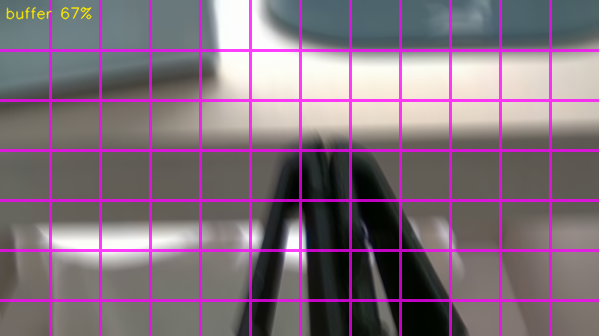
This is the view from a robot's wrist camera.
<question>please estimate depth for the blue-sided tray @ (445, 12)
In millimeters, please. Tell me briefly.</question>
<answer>I'd estimate 541 mm.</answer>
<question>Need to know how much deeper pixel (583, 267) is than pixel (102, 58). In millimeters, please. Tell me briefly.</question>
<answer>223 mm farther.</answer>
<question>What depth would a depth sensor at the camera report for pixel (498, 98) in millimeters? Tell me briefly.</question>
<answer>Around 490 mm.</answer>
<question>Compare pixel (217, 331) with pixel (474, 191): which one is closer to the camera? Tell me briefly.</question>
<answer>That's pixel (474, 191).</answer>
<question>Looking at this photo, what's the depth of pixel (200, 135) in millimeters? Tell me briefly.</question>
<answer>About 460 mm.</answer>
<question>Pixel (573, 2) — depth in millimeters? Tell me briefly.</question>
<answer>The camera is 540 mm from pixel (573, 2).</answer>
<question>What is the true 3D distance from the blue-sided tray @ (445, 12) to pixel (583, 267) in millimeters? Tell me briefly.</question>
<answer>Best guess: 372 mm.</answer>
